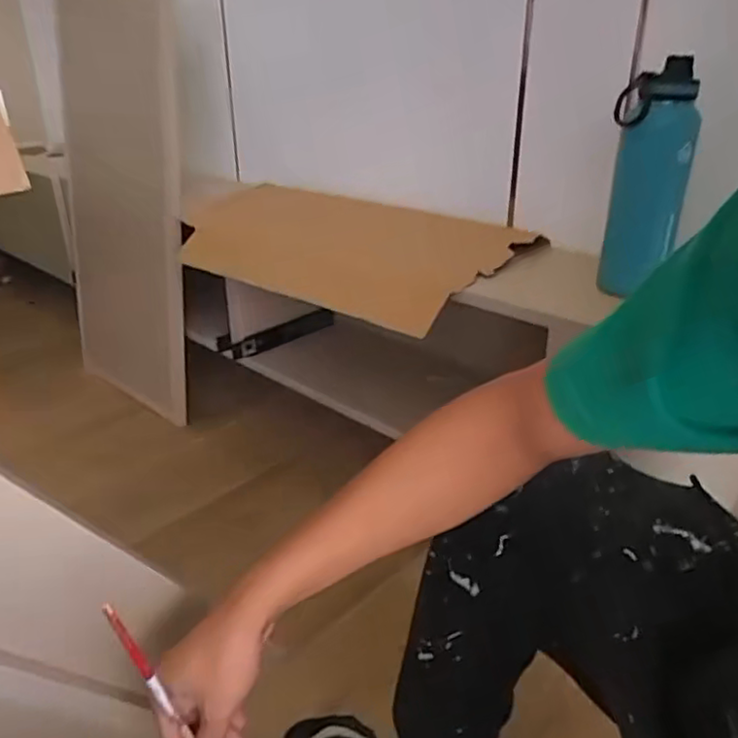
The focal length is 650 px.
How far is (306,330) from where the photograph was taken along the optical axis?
1453mm

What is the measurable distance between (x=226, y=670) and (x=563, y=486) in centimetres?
34.2

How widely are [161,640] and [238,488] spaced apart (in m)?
0.741

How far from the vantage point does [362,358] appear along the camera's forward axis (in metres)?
1.402

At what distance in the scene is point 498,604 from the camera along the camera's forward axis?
64.2 centimetres

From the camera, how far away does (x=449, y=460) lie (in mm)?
472

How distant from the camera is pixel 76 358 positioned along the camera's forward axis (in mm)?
1924

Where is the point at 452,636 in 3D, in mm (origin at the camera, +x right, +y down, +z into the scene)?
(87, 276, 671)

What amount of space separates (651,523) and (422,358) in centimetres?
85.4

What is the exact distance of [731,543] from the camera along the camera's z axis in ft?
1.846

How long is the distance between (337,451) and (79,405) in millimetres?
663

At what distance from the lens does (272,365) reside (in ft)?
4.475

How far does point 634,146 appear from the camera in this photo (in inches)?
31.08

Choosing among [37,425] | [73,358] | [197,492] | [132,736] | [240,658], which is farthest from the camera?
[73,358]

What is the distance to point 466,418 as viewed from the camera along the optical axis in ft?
1.543

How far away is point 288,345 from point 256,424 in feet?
0.617

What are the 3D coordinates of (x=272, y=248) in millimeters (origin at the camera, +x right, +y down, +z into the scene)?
(-173, -216, 1162)

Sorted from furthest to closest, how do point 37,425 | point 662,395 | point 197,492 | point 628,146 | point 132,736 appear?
point 37,425 → point 197,492 → point 628,146 → point 132,736 → point 662,395

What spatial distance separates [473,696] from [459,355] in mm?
821

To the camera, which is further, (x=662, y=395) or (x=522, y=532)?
(x=522, y=532)

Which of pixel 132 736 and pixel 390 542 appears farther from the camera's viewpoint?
pixel 132 736

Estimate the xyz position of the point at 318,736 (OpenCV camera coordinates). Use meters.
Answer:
(-0.062, 0.446, 0.787)

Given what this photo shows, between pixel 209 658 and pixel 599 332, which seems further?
pixel 209 658
